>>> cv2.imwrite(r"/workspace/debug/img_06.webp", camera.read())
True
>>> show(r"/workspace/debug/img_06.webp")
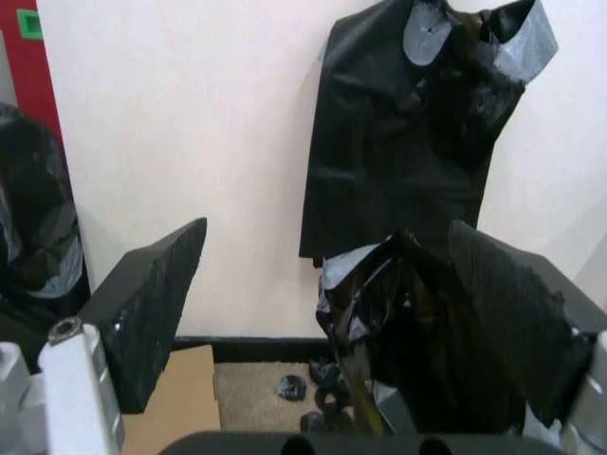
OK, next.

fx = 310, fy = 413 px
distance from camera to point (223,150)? 0.561 meters.
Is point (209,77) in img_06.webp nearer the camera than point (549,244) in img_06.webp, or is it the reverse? Point (209,77) in img_06.webp.
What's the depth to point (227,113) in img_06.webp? 0.543 meters.
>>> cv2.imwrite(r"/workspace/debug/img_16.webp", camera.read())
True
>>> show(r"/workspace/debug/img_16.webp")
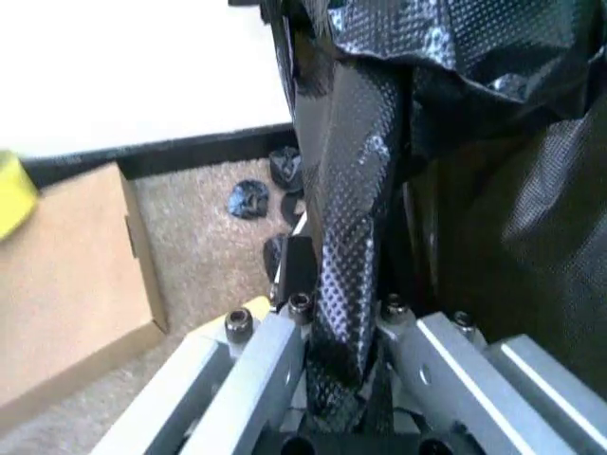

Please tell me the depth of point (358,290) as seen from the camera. 0.085 meters.
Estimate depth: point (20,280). 0.349 meters.
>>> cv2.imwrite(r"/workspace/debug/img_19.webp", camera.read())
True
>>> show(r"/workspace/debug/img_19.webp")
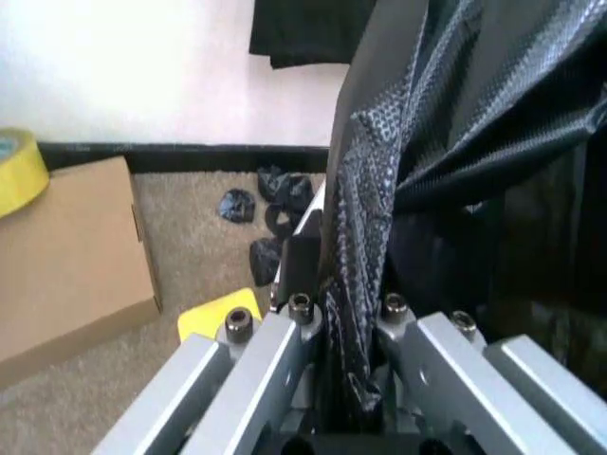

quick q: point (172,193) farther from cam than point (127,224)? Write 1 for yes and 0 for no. 1
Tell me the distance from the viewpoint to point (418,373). 0.080 meters.
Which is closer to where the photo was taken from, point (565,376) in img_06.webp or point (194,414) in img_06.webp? Point (565,376) in img_06.webp.
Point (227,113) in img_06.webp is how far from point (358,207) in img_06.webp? 0.265 meters.
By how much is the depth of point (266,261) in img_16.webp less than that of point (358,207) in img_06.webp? 0.117 meters.
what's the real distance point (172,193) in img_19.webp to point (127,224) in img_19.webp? 0.110 meters.
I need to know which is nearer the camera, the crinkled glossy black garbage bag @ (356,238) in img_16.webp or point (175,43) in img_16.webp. The crinkled glossy black garbage bag @ (356,238) in img_16.webp.
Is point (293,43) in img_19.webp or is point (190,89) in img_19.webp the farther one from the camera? Point (190,89) in img_19.webp.
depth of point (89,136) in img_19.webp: 0.468 meters.
